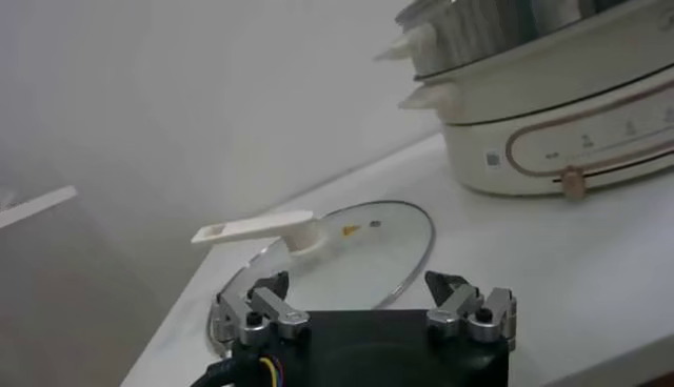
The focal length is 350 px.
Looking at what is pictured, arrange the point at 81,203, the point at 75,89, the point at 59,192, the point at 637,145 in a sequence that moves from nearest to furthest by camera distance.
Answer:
the point at 637,145 < the point at 59,192 < the point at 75,89 < the point at 81,203

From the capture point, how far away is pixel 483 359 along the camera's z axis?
0.452ft

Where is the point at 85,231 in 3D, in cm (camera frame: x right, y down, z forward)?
(-57.5, 7.5, 78.7)

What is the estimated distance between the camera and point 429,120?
0.746 meters

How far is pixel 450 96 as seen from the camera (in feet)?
1.117

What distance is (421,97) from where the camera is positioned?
1.210 feet

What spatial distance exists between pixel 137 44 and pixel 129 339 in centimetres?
70.9

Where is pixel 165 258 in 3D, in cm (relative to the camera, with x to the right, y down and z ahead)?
(-40.5, 13.9, 81.8)

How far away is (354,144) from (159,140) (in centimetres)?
41.4

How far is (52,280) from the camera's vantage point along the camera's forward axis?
0.820m

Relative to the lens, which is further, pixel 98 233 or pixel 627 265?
pixel 98 233

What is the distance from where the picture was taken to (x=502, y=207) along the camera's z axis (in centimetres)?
36.0

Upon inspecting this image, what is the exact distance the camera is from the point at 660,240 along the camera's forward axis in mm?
235

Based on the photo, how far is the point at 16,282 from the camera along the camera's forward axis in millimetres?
818

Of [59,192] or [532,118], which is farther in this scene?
[59,192]

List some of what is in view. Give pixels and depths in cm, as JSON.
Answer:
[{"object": "lid", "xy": [348, 247], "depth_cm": 42.4}]

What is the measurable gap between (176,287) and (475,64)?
2.688 feet

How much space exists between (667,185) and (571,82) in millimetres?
117
